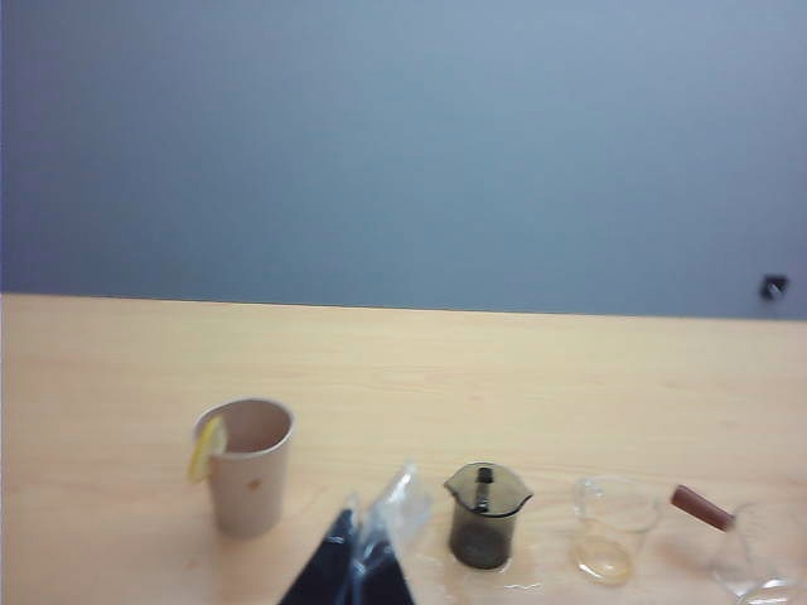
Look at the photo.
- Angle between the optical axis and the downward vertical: 64 degrees
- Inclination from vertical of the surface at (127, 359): 90 degrees
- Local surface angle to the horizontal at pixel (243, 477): 82 degrees
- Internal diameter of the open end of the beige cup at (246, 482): 6.5 centimetres
